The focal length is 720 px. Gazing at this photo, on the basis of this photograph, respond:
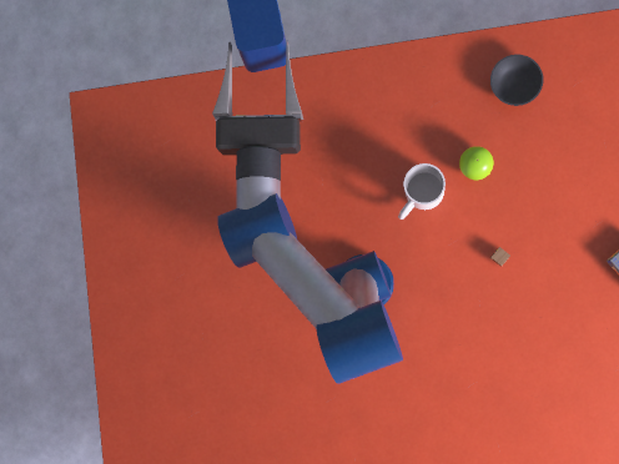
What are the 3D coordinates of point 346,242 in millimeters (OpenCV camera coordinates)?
(69, 20, 1340)

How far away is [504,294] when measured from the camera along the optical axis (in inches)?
50.62

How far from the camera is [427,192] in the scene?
131.9 centimetres

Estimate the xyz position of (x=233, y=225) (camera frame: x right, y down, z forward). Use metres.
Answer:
(-0.101, -0.009, 0.983)

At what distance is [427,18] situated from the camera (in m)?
2.058

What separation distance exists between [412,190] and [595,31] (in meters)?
0.443

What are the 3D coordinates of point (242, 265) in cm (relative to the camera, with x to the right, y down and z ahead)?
(-9.2, 4.6, 100.8)

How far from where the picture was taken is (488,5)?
2.032 meters

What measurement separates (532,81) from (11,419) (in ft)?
5.756

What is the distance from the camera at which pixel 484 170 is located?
1261 mm

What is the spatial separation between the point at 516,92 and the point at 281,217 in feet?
1.919

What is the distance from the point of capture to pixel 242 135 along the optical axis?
1.019m

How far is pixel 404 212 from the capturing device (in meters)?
1.255

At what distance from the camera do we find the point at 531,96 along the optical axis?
4.229ft

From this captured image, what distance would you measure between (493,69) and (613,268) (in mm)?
419

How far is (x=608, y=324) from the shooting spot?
1.252 meters
